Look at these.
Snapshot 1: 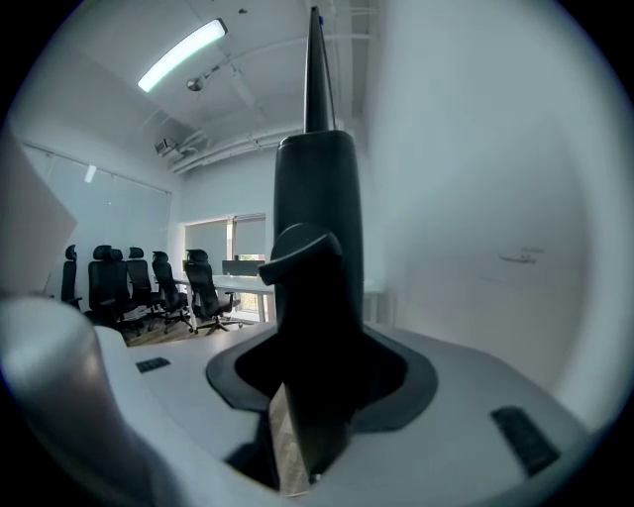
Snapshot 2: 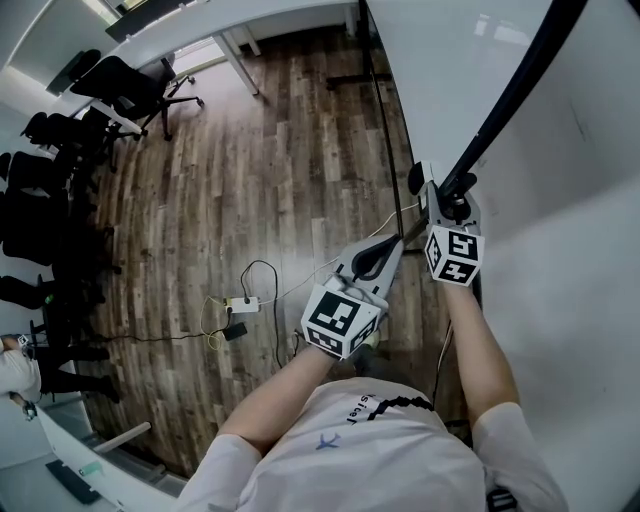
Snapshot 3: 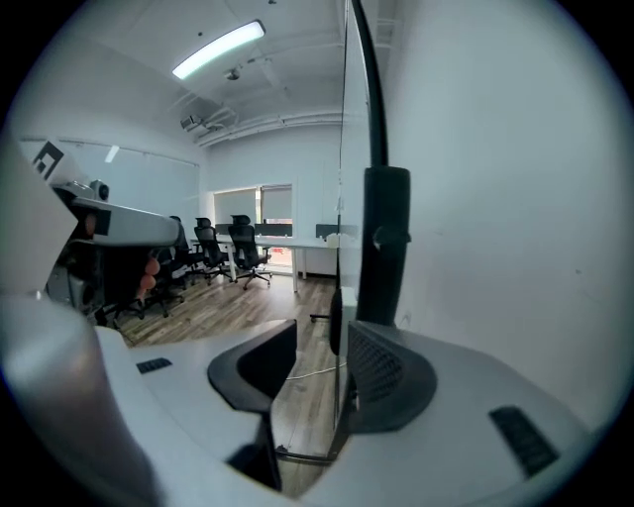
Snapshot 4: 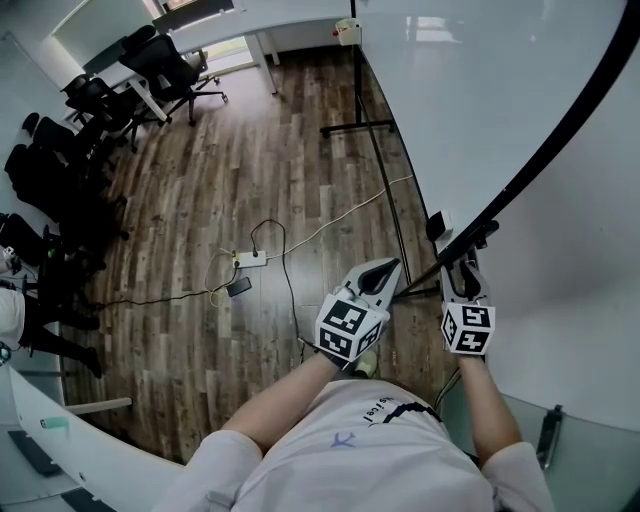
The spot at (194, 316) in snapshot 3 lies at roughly 1.44 m from the camera.
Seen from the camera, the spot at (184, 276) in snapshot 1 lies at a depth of 1.89 m.
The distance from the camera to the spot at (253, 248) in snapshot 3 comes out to 2.13 m.
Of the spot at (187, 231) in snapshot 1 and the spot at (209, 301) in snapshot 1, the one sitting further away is the spot at (187, 231) in snapshot 1.
